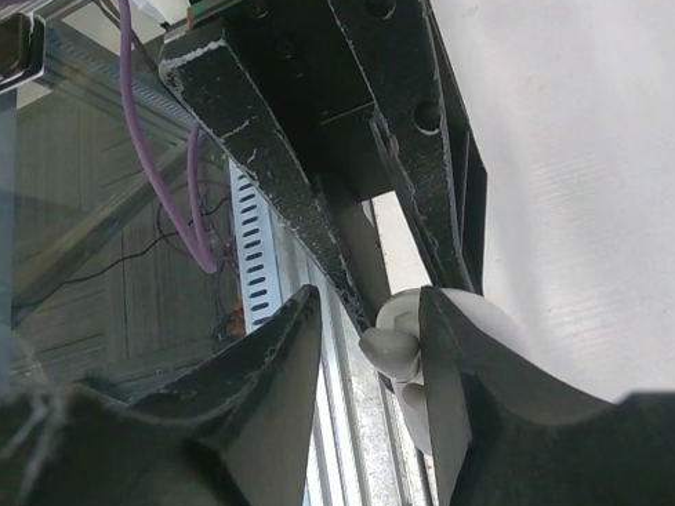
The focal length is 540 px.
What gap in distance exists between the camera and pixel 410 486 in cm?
37.1

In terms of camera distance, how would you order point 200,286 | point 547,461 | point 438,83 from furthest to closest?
point 200,286 → point 438,83 → point 547,461

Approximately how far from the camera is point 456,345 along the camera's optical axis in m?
0.098

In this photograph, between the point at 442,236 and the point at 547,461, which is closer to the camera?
the point at 547,461

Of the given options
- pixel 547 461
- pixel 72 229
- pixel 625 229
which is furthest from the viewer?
pixel 72 229

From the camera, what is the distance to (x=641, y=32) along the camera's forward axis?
35.0cm

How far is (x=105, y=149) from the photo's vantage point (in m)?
1.000

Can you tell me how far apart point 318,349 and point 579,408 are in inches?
2.98

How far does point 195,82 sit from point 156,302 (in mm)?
719

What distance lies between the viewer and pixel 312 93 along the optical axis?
166 millimetres

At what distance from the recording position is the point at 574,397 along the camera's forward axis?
0.073 meters

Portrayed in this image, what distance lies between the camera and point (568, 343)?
0.338 metres

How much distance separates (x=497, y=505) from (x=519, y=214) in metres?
0.329

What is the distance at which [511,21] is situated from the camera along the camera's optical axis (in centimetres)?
39.5

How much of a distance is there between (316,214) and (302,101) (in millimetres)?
37

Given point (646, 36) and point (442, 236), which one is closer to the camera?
point (442, 236)

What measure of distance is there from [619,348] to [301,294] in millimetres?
269

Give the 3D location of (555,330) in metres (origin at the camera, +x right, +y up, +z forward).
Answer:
(0.142, -0.051, 0.343)

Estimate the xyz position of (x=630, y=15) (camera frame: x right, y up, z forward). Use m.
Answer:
(0.206, 0.167, 0.355)

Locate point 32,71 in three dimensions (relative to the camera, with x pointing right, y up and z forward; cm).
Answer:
(-36.1, 21.7, 65.0)

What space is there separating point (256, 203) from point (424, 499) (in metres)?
0.273

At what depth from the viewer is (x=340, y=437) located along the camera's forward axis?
1.316 ft
